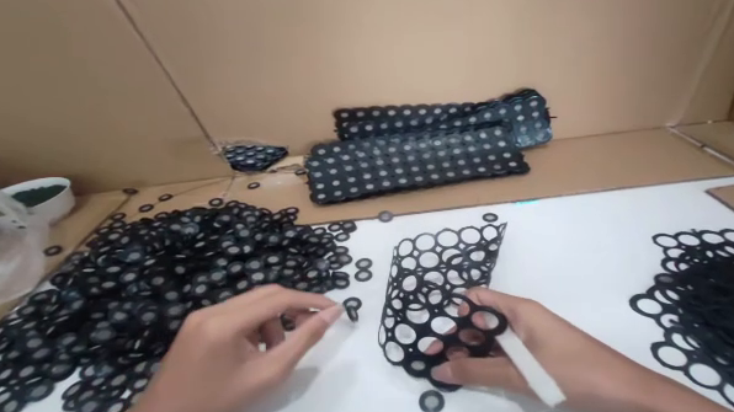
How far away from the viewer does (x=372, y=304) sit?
1.294 feet

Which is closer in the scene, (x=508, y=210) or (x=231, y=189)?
(x=508, y=210)

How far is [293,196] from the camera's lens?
0.59 metres

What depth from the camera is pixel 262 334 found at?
13.21 inches

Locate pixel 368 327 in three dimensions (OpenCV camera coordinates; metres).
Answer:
(0.004, 0.146, 0.371)

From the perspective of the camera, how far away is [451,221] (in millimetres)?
477

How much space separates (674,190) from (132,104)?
2.389 ft

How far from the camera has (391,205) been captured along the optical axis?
20.55 inches

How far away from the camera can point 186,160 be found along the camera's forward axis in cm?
64.2

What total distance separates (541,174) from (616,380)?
1.209 ft

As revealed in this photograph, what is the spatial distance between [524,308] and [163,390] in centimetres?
24.5

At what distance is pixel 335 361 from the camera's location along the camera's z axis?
35.3 centimetres

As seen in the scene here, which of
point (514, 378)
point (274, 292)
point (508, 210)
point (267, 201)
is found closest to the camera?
point (514, 378)

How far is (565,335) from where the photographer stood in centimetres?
25.8

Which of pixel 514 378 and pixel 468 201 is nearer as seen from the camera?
pixel 514 378

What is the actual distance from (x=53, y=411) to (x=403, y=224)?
1.236 feet

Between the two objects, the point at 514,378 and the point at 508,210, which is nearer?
the point at 514,378

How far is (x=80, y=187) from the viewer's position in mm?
683

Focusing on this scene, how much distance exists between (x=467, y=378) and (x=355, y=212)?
29.9 centimetres

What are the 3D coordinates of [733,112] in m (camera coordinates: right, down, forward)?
(0.590, -0.200, 0.548)

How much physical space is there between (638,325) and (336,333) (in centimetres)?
26.5

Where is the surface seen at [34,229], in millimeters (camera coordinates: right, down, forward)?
(-400, 35, 536)

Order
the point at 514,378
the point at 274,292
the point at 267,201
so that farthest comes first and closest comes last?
the point at 267,201, the point at 274,292, the point at 514,378
